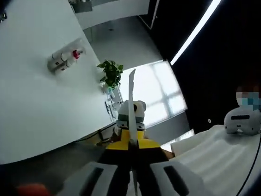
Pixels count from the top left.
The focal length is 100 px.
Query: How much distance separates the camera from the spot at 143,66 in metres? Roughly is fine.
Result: Around 2.8 m.
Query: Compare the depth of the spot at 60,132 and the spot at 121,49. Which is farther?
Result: I think the spot at 121,49.
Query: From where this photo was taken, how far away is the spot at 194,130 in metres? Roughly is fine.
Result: I'd estimate 2.6 m.
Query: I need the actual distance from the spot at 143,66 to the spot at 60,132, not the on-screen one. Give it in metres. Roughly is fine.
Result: Close to 2.8 m.
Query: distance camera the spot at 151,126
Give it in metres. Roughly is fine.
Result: Estimated at 2.6 m.
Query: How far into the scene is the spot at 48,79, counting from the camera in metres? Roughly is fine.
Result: 0.3 m or so.
